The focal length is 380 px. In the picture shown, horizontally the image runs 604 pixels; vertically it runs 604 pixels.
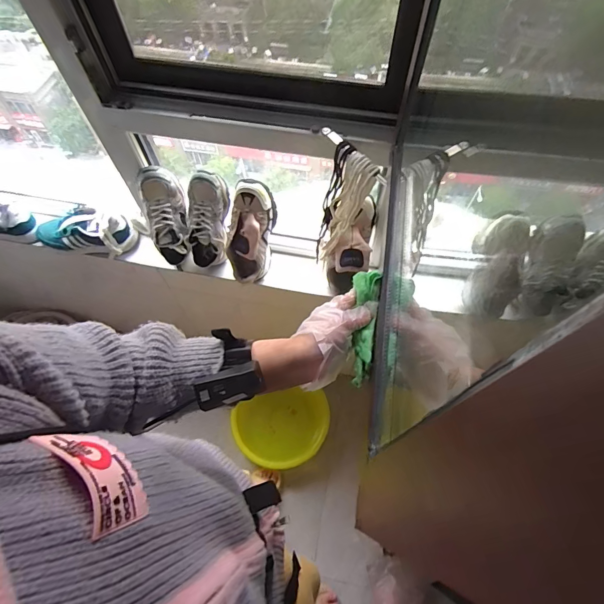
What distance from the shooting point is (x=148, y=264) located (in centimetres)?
106.7

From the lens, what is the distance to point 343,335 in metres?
0.425

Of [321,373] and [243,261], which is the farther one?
[243,261]

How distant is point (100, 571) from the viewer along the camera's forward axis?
0.656 ft

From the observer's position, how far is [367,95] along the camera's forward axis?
0.687 m

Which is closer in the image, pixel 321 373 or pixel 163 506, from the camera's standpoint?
pixel 163 506

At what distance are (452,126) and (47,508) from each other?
0.774m

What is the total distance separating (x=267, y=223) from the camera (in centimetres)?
90.3

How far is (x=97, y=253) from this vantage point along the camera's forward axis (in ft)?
3.489

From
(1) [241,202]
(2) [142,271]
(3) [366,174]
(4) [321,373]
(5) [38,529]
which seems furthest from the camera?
(2) [142,271]

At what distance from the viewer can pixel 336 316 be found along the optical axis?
44.2cm

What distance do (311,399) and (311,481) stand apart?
298 mm

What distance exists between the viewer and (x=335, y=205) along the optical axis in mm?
804

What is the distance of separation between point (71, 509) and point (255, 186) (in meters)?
0.758

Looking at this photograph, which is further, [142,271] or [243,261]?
[142,271]

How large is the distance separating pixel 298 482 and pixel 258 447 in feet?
0.715

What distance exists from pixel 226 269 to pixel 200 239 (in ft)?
0.440

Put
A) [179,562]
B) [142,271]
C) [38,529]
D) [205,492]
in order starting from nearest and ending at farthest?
[38,529] → [179,562] → [205,492] → [142,271]

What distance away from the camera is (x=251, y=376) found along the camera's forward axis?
1.228 feet

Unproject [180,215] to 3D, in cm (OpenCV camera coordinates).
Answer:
(-30.4, -21.7, 93.6)

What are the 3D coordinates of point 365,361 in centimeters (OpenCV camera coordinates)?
(7.5, 7.0, 44.0)

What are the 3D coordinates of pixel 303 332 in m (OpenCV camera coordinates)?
(0.002, 0.035, 0.432)

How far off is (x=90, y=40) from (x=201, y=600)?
85.9cm
